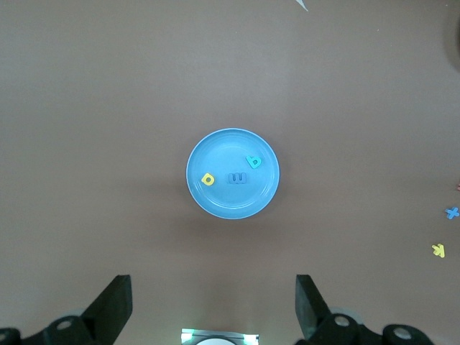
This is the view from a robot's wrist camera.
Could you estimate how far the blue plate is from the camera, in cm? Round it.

61

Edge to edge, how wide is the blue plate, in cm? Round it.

20

